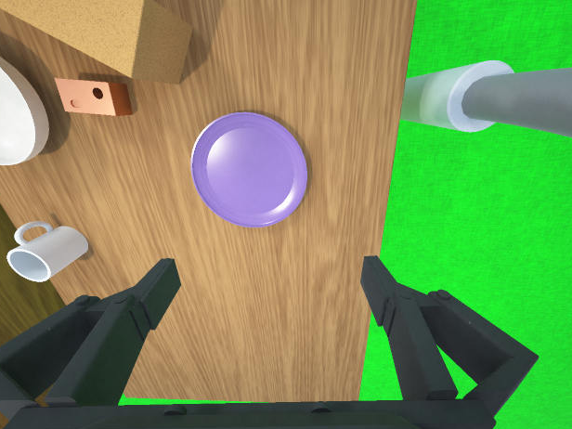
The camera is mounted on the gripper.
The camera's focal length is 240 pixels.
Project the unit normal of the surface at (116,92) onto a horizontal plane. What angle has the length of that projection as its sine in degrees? 90
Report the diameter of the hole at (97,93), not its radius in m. 0.015
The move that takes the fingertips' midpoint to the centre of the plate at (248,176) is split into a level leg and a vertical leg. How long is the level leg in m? 0.084
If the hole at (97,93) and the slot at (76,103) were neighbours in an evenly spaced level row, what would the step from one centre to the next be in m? 0.039
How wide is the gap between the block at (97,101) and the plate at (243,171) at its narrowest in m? 0.108
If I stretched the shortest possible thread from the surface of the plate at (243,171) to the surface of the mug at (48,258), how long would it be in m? 0.290
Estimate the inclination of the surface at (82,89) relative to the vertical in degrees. 90
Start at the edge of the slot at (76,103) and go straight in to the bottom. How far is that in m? 0.003
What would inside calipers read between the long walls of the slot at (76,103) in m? 0.010
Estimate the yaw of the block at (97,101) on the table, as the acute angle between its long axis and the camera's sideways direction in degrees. 4
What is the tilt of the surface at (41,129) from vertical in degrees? 9
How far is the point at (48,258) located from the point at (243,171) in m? 0.388
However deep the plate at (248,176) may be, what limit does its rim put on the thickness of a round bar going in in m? 0.195
